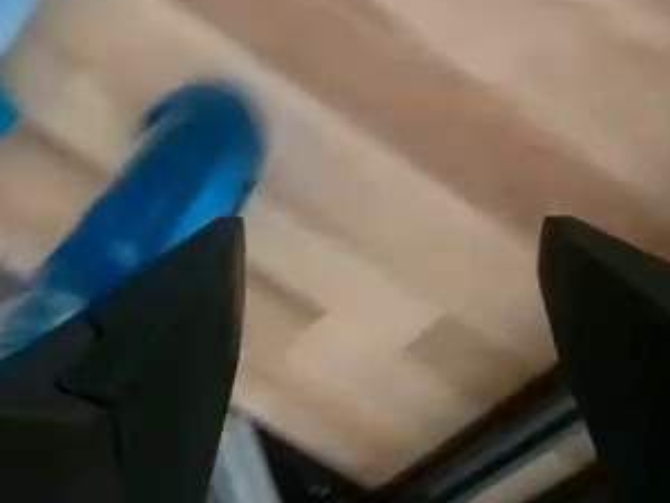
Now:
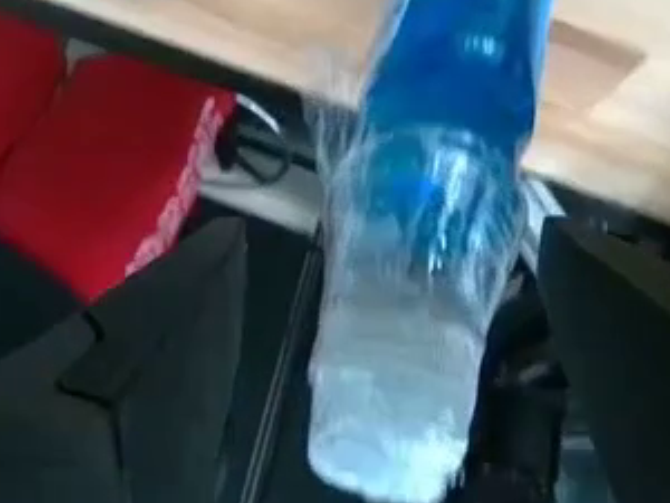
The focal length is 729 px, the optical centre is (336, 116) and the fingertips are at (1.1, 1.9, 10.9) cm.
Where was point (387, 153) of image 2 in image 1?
[28, 302]
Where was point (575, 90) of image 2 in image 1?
[272, 334]
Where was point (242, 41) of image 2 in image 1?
out of view
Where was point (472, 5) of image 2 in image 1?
[132, 218]
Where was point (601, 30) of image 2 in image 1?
[291, 284]
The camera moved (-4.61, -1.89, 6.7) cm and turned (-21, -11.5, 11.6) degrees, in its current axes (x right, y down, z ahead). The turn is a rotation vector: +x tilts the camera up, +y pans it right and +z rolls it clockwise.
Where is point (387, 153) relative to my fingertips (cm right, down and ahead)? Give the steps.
In image 1: (28, 302)
Lens distortion: small
Corrected for the turn = (28, 302) rotated by (21, 11.5, -11.6) degrees = (210, 67)
Shift in x = 210 - 387 = -177 px
Pixels from centre = 210 - 336 = -126 px
Depth = (focal length * move right - pixels from centre * move ahead) / shift = (729 * (-4.61) - (-126) * 6.7) / (-177) = (-3360.69 - (-844.2)) / (-177) = -2516.49 / (-177) = 14.2 cm
Right of the camera = (x - centre x) * depth / focal length = (387 - 336) * 14.2 / 729 = 1.0 cm
Down from the camera = (y - centre y) * depth / focal length = (153 - 116) * 14.2 / 729 = 0.7 cm
From the fingertips = (right, down, depth) - fingertips = (1.0, 0.7, 14.2) - (1.1, 1.9, 10.9) = (-0.1, -1.2, 3.3) cm
Would closing now pinch that exact spot? no
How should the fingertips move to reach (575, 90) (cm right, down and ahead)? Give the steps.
In image 1: (272, 334)
Lens distortion: small
Corrected for the turn = (272, 334) rotated by (21, 11.5, -11.6) degrees = (436, 55)
Shift in x = 436 - 575 = -139 px
Pixels from centre = 436 - 336 = 100 px
Depth = (focal length * move right - pixels from centre * move ahead) / shift = (729 * (-4.61) - 100 * 6.7) / (-139) = (-3360.69 - 670) / (-139) = -4030.69 / (-139) = 29.0 cm
Right of the camera = (x - centre x) * depth / focal length = (575 - 336) * 29.0 / 729 = 9.5 cm
Down from the camera = (y - centre y) * depth / focal length = (90 - 116) * 29.0 / 729 = -1.0 cm
From the fingertips = (right, down, depth) - fingertips = (9.5, -1.0, 29.0) - (1.1, 1.9, 10.9) = (8.4, -2.9, 18.1) cm
Would closing now pinch that exact spot? no
